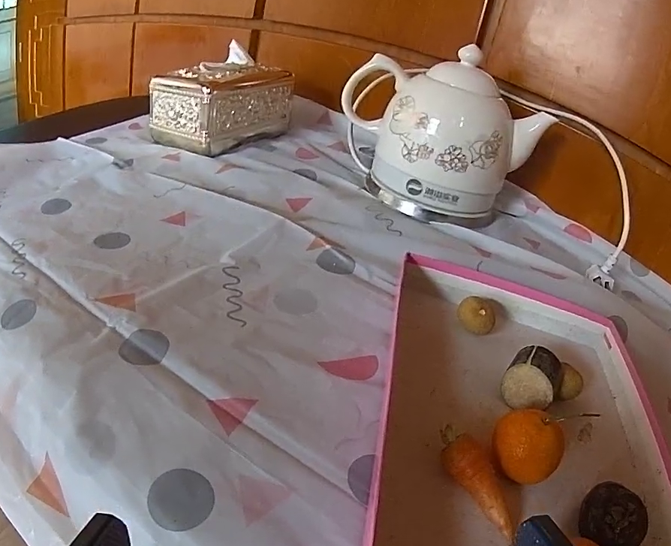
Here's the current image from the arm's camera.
[request] Taking depth into account, what's the distance between the surface at (193,472) and the surface at (287,379)? No need to be exact. Reply in plain English.
[reply] distance from the surface at (193,472) to the surface at (287,379) is roughly 3 inches
[request] Estimate the distance from the camera to the surface at (339,129). No need to be exact. Reply in plain English.
[reply] Relative to the camera, the surface at (339,129) sits at a depth of 26 inches.
[request] distance camera the surface at (300,472)
No need to be exact. Reply in plain English.
[reply] The surface at (300,472) has a depth from the camera of 8 inches.
[request] Distance of the surface at (380,387) relative to the surface at (618,282)? No need to be exact. Reply in plain English.
[reply] The vector from the surface at (618,282) to the surface at (380,387) has a length of 16 inches.
[request] i need the depth for the surface at (380,387)
No need to be exact. Reply in plain English.
[reply] Along the camera's viewing axis, the surface at (380,387) is 10 inches out.
[request] Is the surface at (618,282) farther from the camera than the surface at (193,472), or is it the other way around? Reply in plain English.
[reply] Checking the surface at (618,282) against the surface at (193,472), the farther from the camera turns out to be the surface at (618,282).
[request] So how far away from us is the surface at (312,190) in this picture? No need to be exact. Reply in plain English.
[reply] The z-distance from the camera to the surface at (312,190) is 19 inches.
